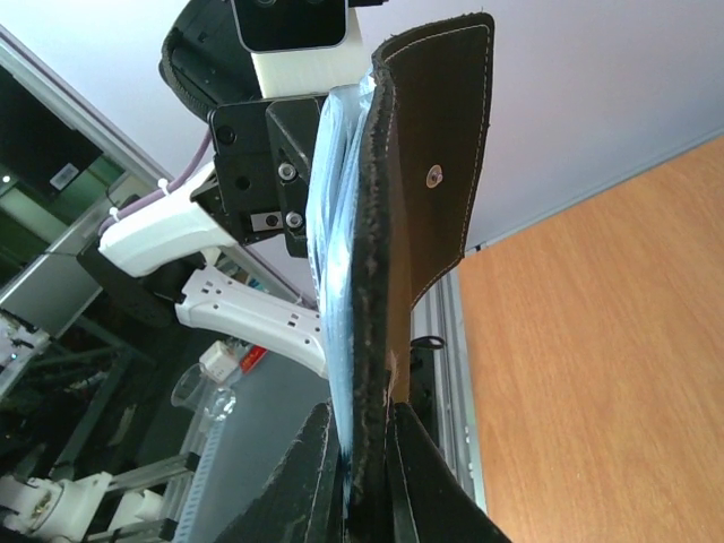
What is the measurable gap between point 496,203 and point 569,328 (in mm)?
278

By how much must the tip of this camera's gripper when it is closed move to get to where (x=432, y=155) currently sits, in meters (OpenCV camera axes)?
(0.023, -0.069, 0.045)

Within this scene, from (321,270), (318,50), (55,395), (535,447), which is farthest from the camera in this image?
(55,395)

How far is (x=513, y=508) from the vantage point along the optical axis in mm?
429

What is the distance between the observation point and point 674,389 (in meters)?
0.407

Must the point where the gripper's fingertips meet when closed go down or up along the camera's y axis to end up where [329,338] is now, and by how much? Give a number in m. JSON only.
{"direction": "up", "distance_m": 0.022}

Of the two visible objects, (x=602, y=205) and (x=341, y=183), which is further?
(x=602, y=205)

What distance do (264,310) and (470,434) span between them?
0.275m

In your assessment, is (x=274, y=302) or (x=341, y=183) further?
(x=274, y=302)

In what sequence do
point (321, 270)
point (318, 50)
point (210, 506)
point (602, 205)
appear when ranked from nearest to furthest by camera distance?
point (321, 270)
point (318, 50)
point (602, 205)
point (210, 506)

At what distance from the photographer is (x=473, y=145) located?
15.3 cm

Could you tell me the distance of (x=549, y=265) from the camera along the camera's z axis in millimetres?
599

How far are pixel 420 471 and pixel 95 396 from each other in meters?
3.995

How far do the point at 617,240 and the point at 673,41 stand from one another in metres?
0.259

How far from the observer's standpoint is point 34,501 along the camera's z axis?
864 mm

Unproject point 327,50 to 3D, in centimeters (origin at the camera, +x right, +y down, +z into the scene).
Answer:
(-1.3, -8.9, 18.0)

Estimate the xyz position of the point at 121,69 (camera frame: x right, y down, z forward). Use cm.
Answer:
(-34.1, -28.6, 63.3)

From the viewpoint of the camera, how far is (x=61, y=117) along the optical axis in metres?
0.701

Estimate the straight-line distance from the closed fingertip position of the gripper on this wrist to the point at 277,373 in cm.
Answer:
77.5

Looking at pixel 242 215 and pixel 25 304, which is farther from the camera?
pixel 25 304

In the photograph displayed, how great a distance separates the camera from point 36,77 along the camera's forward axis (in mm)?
628

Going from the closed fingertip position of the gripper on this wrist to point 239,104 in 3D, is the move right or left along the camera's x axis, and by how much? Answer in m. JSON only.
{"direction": "left", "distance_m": 0.049}

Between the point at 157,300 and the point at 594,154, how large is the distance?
629 millimetres

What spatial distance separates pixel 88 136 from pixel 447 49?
0.718 metres

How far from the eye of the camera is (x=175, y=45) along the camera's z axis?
24.1 cm

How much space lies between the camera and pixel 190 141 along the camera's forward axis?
2.304 feet

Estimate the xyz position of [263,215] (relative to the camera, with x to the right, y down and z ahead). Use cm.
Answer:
(-4.5, -2.5, 21.1)
